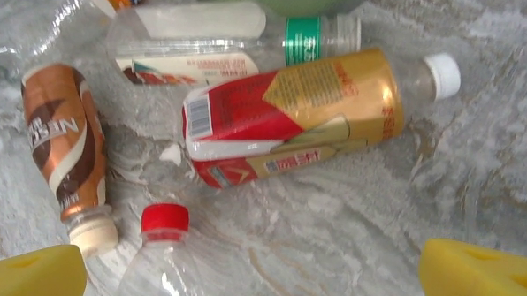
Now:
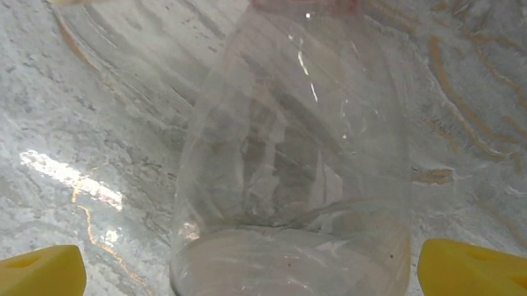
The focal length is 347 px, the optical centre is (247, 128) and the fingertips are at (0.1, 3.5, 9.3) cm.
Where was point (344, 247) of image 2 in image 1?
out of view
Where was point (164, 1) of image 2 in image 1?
[129, 249]
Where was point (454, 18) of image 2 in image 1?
[258, 236]
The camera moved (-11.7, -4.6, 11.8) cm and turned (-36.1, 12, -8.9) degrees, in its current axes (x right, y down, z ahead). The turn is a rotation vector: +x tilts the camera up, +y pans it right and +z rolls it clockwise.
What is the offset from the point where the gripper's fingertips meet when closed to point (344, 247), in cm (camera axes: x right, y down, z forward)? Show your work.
Same point in image 1: out of view, so can't triangulate
Estimated depth ~ 9.3 cm
Right of the camera = (x - centre x) * depth / focal length = (344 - 247) * 9.3 / 347 = 2.6 cm
Down from the camera = (y - centre y) * depth / focal length = (247 - 128) * 9.3 / 347 = 3.2 cm
Offset = (right, down, depth) - fingertips = (2.6, 3.2, 9.3) - (0.1, 3.5, 9.3) = (2.5, -0.3, 0.0) cm
If I closed now, would that point be between the fingertips? maybe
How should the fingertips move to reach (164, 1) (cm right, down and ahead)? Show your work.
Same point in image 1: (129, 249)
Lens distortion: small
With the camera's turn undone = (129, 249) rotated by (36.1, -12, 8.9) degrees = (37, -5)
Shift in x = 37 - 164 = -127 px
Pixels from centre = 37 - 247 = -210 px
Depth = (focal length * move right - pixels from centre * move ahead) / shift = (347 * (-11.7) - (-210) * 11.8) / (-127) = (-4059.9 - (-2478)) / (-127) = -1581.9 / (-127) = 12.5 cm
Right of the camera = (x - centre x) * depth / focal length = (164 - 247) * 12.5 / 347 = -3.0 cm
Down from the camera = (y - centre y) * depth / focal length = (1 - 128) * 12.5 / 347 = -4.6 cm
Offset = (right, down, depth) - fingertips = (-3.0, -4.6, 12.5) - (0.1, 3.5, 9.3) = (-3.1, -8.1, 3.2) cm
If I closed now, would that point be between the fingertips? no
